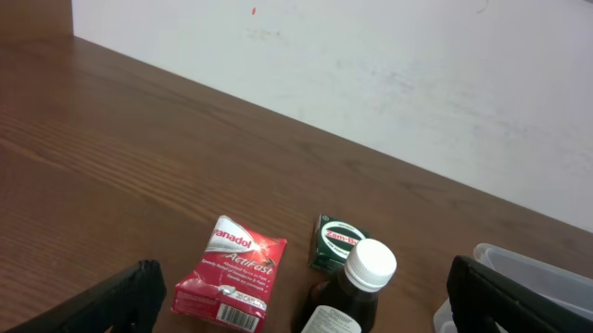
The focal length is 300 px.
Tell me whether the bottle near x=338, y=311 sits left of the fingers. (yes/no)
No
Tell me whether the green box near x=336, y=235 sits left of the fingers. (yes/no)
No
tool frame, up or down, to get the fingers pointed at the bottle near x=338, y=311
Down
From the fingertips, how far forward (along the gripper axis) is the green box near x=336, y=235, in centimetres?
19.7 cm
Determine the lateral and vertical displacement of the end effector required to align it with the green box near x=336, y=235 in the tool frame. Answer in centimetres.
Right 4.3 cm, down 14.3 cm
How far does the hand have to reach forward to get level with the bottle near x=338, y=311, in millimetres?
71 mm
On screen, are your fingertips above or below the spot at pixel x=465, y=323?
Above
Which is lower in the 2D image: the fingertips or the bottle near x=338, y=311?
The bottle near x=338, y=311
